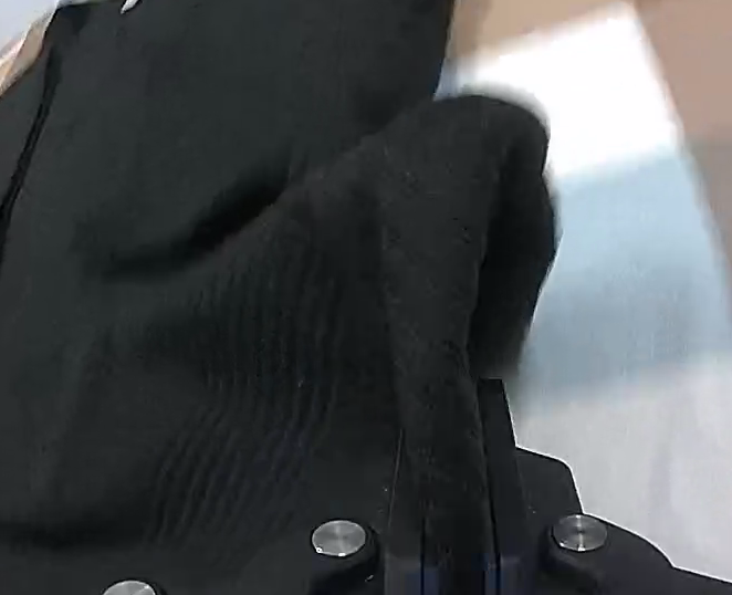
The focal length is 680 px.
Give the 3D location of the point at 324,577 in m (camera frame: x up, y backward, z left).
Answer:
(-0.034, -0.076, 0.006)

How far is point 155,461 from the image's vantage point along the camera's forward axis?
7.37 inches

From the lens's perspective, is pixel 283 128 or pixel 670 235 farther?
pixel 283 128

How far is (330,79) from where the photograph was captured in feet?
0.791

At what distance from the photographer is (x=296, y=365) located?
17.4 cm

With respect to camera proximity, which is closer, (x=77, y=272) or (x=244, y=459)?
(x=244, y=459)

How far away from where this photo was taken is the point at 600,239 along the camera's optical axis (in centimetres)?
17.0

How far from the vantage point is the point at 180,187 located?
0.851 feet

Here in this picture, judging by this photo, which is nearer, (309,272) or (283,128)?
(309,272)

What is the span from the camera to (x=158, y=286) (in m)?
0.219

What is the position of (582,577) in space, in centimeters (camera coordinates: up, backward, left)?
(-3.4, -7.3, -2.5)

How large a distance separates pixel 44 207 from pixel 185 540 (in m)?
0.226

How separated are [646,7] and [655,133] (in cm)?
5.9

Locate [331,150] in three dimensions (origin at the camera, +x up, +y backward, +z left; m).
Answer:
(0.048, -0.221, 0.012)

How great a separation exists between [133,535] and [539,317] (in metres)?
0.134

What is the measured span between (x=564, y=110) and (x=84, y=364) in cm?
18.2

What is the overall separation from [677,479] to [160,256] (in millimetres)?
192

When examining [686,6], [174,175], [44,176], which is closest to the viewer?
[686,6]

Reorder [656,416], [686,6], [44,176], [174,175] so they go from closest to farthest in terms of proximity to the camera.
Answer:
[656,416] < [686,6] < [174,175] < [44,176]

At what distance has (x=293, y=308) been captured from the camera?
171 mm

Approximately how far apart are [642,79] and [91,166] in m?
0.262

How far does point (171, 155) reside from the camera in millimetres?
277

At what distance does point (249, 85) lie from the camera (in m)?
0.272
